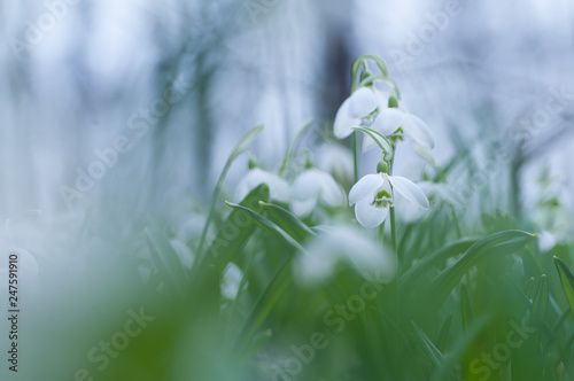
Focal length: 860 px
<question>What is the longest measurement of the white flower bell at <343, 253>?</question>
<answer>2.8 cm.</answer>
<question>How far into the scene is the white flower bell at <343, 253>, counting from the camera?
[A] 47.2 cm [B] 168.2 cm [C] 25.0 cm [D] 89.1 cm</question>
<answer>[C] 25.0 cm</answer>
